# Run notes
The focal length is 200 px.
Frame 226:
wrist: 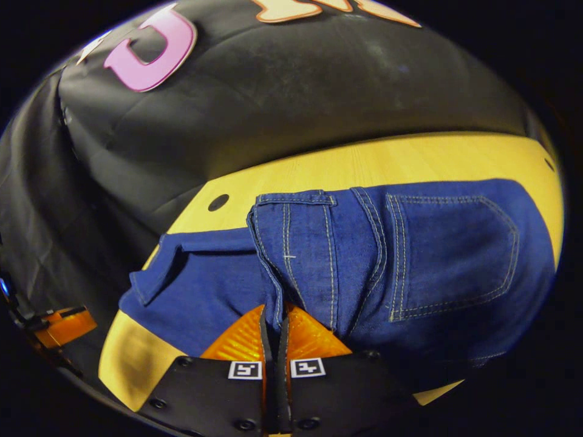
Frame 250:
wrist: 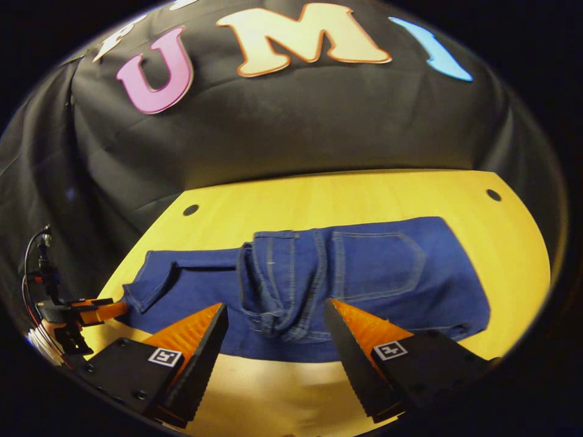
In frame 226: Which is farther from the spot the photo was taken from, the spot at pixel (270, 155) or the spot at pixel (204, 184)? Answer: the spot at pixel (204, 184)
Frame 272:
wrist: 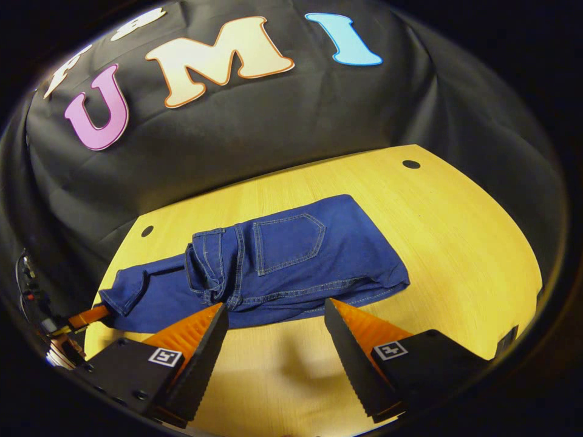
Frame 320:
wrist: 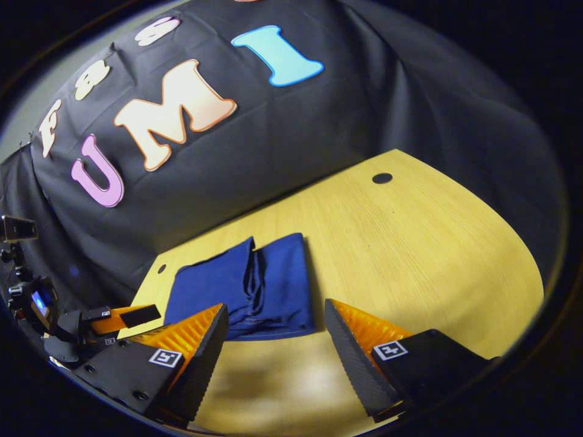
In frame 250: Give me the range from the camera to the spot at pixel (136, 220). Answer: ~62.1 centimetres
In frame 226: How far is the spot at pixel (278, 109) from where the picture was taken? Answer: ~26.0 centimetres
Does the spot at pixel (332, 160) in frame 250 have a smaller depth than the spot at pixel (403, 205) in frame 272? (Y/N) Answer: N
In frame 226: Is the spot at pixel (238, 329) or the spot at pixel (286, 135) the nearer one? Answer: the spot at pixel (238, 329)
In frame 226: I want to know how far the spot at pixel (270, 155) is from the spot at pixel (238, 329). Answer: ~32.6 centimetres
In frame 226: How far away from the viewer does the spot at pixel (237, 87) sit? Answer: ~22.8 centimetres
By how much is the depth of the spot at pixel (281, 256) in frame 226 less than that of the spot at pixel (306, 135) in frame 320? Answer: 39.7 centimetres
